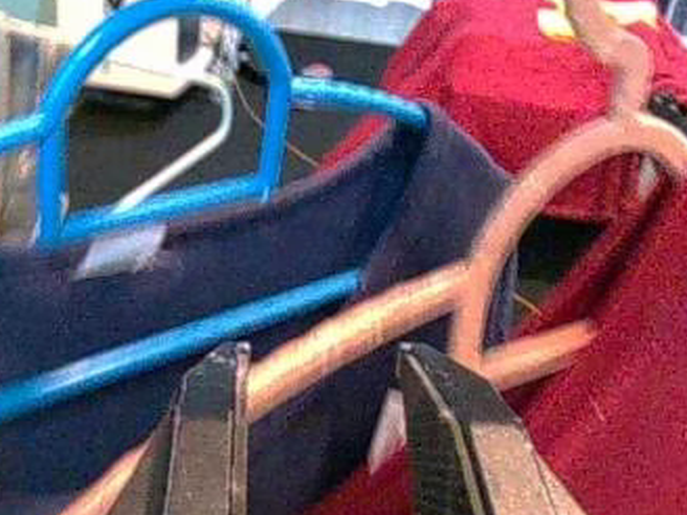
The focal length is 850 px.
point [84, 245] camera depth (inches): 8.5
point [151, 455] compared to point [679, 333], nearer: point [151, 455]
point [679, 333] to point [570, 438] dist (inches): 1.4
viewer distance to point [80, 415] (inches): 8.8
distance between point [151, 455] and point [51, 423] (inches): 5.9
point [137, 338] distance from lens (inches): 9.1
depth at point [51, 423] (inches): 8.6
